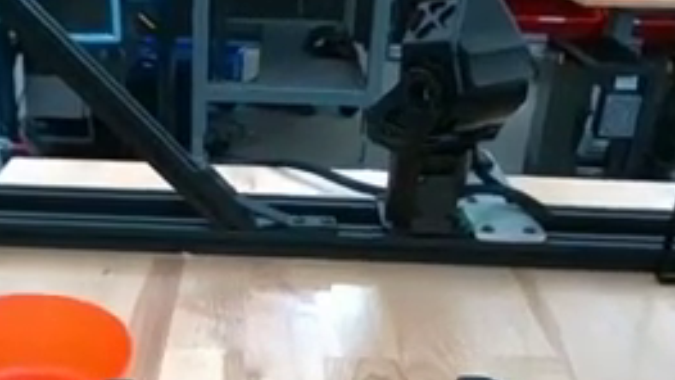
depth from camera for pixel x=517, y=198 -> 65.3 centimeters.
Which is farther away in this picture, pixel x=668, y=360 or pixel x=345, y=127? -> Pixel x=345, y=127.
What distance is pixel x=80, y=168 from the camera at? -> 70.7 centimeters.
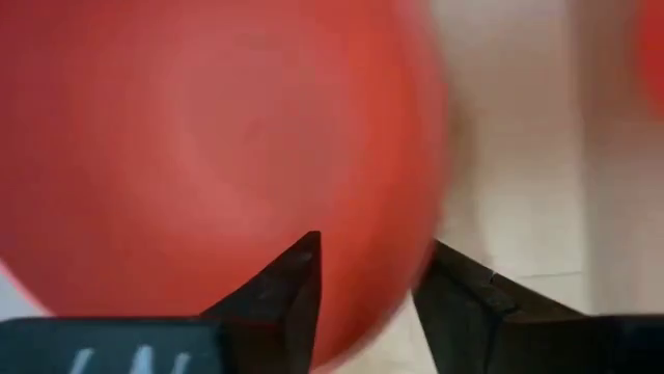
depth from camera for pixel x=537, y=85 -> 11.5 centimeters.
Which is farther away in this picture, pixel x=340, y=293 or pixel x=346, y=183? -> Pixel x=346, y=183.
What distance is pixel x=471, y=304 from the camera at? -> 6.5 centimeters.
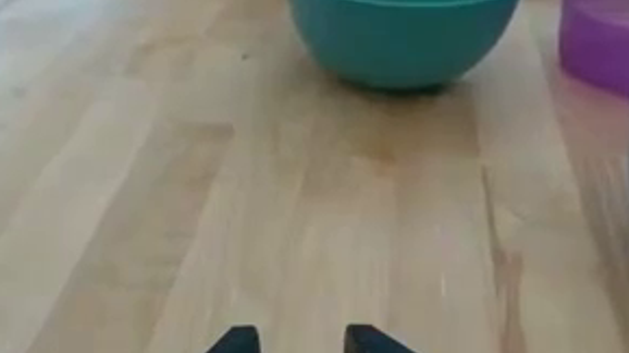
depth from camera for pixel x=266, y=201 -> 35.7 centimeters.
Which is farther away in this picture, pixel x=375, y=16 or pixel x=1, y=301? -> Pixel x=375, y=16.
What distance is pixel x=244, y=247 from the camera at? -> 32.7 centimeters.
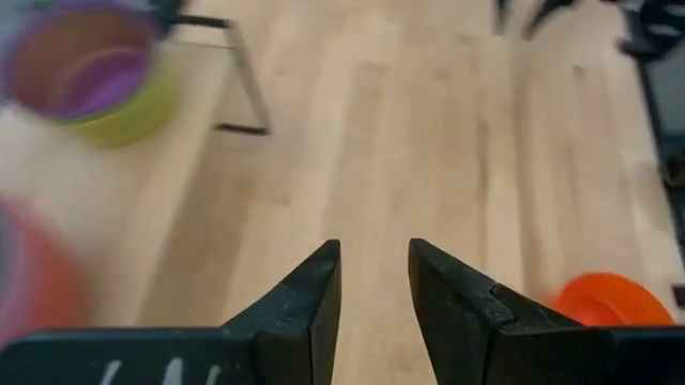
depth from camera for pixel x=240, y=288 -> 39.3 centimeters.
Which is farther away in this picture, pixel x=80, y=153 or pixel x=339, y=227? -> Pixel x=339, y=227.
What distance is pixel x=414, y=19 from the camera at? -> 55.7 centimeters.
